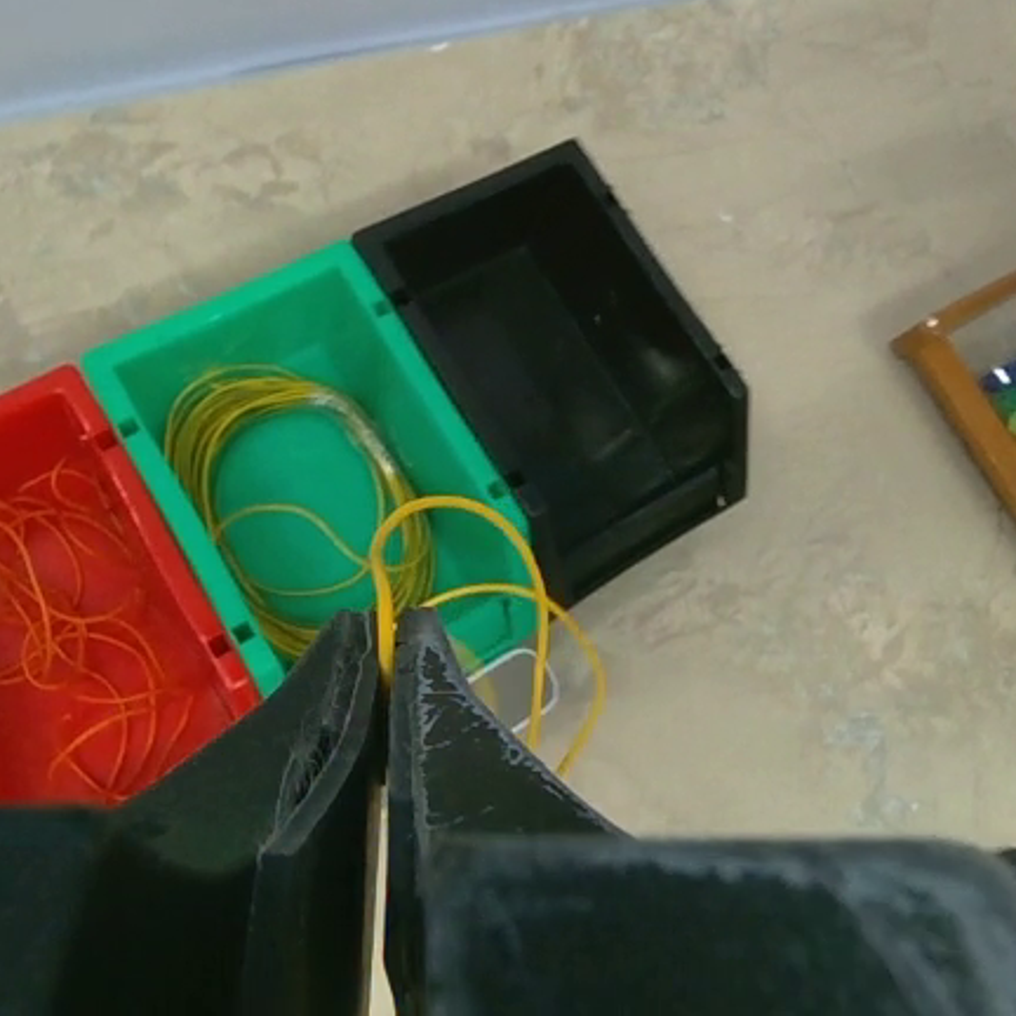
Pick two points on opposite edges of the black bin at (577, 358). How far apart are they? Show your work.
Real size ≈ 18.1 cm
Opposite edges: (475, 185), (676, 536)
Size in pixels = √((676 − 475)² + (536 − 185)²) = 404 px
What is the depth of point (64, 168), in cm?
49.3
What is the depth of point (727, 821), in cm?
46.2
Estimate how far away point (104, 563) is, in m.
0.434
